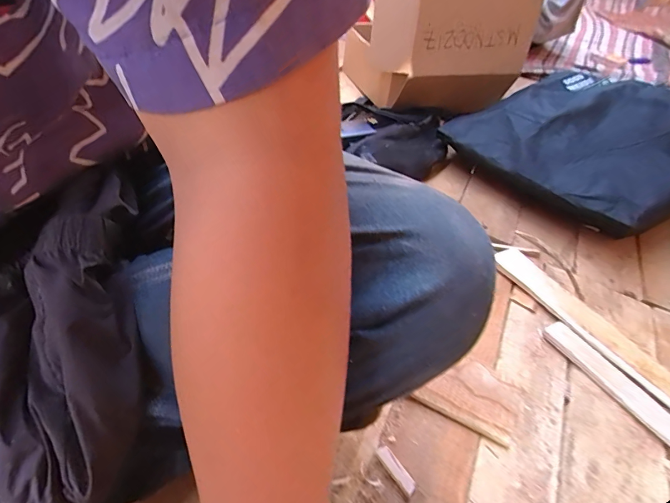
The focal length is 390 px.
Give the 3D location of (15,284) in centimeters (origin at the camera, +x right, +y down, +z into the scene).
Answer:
(-20.3, 2.1, 22.7)

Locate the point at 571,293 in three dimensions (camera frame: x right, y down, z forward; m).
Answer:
(0.299, 0.054, 0.544)

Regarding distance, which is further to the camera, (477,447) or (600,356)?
(600,356)

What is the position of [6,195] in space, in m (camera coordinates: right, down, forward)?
(-0.173, -0.030, 0.188)

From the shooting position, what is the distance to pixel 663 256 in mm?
633

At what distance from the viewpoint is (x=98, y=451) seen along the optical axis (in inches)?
7.48

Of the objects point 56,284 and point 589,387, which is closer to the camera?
point 56,284

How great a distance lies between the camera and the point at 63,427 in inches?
7.34

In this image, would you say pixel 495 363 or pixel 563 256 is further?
pixel 563 256

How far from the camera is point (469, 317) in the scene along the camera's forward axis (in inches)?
8.17

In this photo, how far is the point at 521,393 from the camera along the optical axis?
43.8cm

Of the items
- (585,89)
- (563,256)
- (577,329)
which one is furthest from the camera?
(585,89)

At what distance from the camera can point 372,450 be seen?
0.371m

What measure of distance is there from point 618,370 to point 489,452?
0.189m

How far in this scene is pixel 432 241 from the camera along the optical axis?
0.195 meters

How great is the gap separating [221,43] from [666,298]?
2.215ft

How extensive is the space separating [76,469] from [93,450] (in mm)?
12

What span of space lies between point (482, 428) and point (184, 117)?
0.400 meters

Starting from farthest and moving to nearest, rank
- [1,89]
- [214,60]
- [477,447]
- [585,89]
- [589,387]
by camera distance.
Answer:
[585,89] > [589,387] > [477,447] > [1,89] > [214,60]

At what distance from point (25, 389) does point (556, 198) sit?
0.655 meters

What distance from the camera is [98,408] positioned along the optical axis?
18.9 cm

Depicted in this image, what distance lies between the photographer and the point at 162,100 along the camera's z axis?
0.371 ft

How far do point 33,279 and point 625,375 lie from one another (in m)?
0.558
